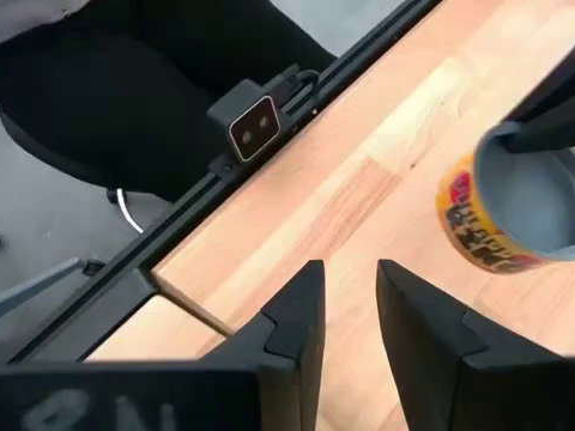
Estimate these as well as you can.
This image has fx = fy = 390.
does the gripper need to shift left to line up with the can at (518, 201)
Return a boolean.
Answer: false
